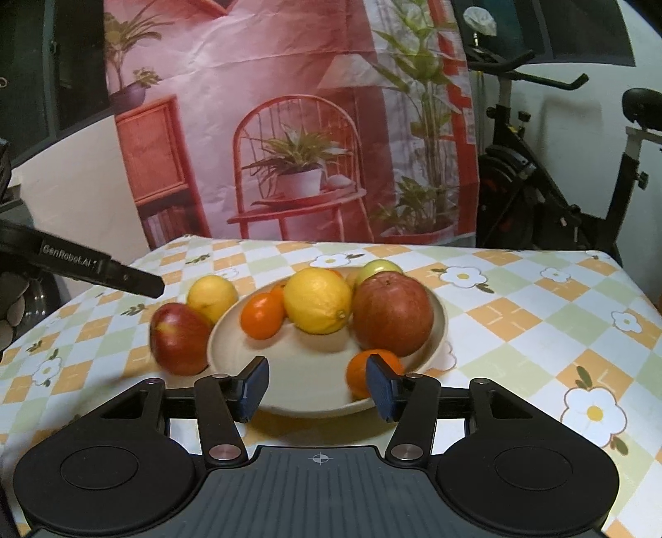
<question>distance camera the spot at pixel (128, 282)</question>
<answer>approximately 19.8 centimeters</answer>
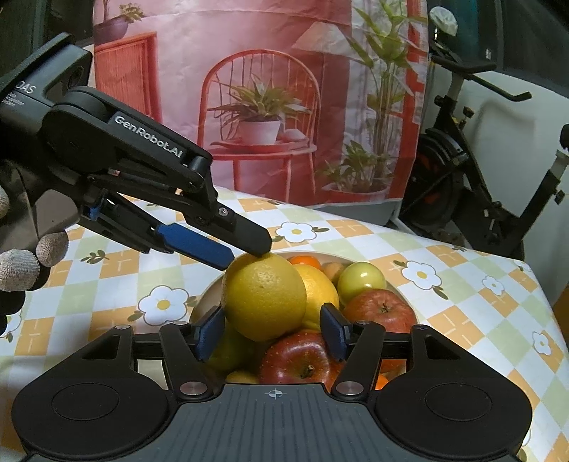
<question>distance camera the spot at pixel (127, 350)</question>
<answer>approximately 6.8 centimeters</answer>
